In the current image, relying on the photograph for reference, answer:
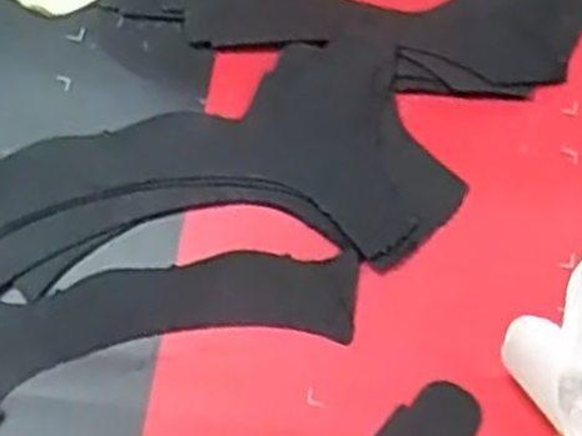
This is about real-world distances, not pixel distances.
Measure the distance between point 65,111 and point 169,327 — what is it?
103 mm

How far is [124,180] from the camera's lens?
39.1 cm

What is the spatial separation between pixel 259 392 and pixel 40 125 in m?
0.144

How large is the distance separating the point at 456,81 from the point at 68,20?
17.1 centimetres

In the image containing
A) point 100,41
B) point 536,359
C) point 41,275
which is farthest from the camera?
point 100,41

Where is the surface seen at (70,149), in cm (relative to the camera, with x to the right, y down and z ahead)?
(-9.1, -2.8, 39.8)

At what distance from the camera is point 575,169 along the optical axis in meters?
0.407

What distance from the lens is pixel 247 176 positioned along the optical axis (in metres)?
0.394

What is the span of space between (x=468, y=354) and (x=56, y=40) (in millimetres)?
218

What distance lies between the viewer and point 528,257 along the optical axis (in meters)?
0.391

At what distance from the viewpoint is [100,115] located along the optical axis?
0.404 metres

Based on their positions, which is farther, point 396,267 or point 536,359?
point 396,267

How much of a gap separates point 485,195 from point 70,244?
0.170 meters

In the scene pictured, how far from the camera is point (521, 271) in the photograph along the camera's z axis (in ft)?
1.273

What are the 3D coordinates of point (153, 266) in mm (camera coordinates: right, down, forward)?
(-55, 19, 384)

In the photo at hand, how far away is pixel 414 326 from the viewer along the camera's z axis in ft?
1.236

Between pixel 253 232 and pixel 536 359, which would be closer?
pixel 536 359

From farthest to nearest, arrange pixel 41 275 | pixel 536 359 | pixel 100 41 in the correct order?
pixel 100 41 > pixel 41 275 > pixel 536 359

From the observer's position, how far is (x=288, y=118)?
403 mm

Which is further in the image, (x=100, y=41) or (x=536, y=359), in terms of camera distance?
(x=100, y=41)

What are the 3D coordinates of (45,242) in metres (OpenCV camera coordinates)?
(-0.097, 0.010, 0.382)

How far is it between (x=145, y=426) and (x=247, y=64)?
0.158 metres

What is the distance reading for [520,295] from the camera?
1.263ft
